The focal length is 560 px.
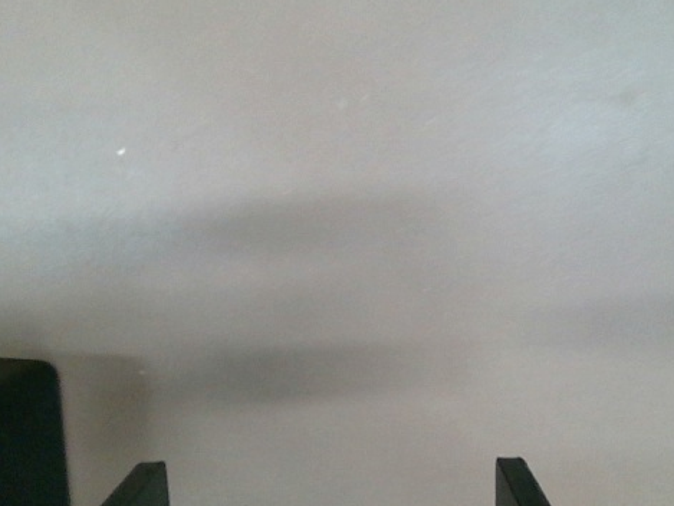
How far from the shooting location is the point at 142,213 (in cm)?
33.7

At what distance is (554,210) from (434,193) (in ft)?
0.215

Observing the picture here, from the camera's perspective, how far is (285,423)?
341 millimetres

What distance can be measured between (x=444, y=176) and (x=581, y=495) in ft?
0.671

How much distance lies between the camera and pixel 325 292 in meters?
0.325

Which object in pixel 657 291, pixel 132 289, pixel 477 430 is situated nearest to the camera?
pixel 657 291

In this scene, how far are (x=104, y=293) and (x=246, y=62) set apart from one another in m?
0.164

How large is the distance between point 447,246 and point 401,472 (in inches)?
5.55

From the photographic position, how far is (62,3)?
327 millimetres

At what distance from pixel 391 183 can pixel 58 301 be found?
0.220 m

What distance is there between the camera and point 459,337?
315mm

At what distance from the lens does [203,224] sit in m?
0.331

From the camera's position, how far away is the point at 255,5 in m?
0.309

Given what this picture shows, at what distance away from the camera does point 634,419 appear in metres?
0.304

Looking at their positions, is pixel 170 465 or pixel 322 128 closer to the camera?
pixel 322 128

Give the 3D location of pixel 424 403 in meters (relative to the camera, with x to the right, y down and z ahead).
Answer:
(0.052, 0.089, 0.324)

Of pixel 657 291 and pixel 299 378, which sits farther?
pixel 299 378

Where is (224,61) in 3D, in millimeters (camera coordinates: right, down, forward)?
(-62, -107, 316)

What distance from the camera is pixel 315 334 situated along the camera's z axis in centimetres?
33.0

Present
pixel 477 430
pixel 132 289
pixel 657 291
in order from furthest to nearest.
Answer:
pixel 132 289 > pixel 477 430 > pixel 657 291

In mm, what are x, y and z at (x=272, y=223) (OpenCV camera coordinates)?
(-37, -17, 324)

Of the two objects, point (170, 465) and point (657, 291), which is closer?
point (657, 291)

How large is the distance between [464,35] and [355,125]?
0.245 feet
